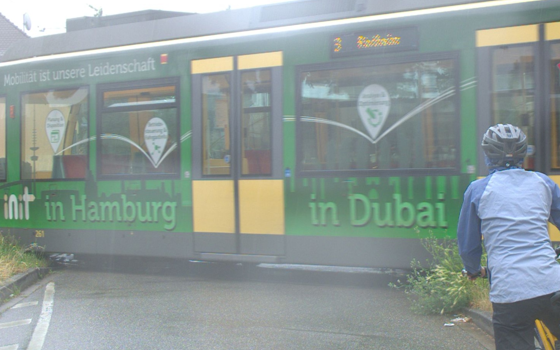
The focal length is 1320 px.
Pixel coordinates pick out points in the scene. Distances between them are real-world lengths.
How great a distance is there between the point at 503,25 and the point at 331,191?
282 cm

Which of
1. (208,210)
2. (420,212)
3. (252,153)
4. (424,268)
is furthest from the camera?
(252,153)

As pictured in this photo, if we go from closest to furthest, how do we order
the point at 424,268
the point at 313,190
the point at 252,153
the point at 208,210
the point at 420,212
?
the point at 424,268
the point at 420,212
the point at 313,190
the point at 208,210
the point at 252,153

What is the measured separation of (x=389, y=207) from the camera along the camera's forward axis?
1410 centimetres

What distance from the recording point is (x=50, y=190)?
18.4 metres

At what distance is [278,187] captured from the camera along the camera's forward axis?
50.3 feet

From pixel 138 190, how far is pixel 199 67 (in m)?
1.94

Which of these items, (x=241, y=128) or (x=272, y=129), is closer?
(x=272, y=129)

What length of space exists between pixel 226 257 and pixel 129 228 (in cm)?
194

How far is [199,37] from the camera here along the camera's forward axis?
16.6 metres

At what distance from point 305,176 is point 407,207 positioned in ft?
4.72

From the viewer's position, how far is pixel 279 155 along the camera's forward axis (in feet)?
50.0

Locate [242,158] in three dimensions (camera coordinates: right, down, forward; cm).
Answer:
(-48, -21, 1685)

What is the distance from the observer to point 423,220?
1381cm

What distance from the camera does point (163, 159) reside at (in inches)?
661

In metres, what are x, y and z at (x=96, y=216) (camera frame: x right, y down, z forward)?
(-2.45, 0.55, 17.65)

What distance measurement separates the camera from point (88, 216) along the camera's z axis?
17.8 m

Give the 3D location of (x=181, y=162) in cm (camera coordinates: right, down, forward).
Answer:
(-122, -15, 1638)

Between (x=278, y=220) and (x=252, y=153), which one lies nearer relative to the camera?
(x=278, y=220)

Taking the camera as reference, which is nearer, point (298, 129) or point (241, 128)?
point (298, 129)

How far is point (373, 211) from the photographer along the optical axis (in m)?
14.3

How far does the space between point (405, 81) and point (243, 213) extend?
606 centimetres

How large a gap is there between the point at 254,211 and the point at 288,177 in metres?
0.67
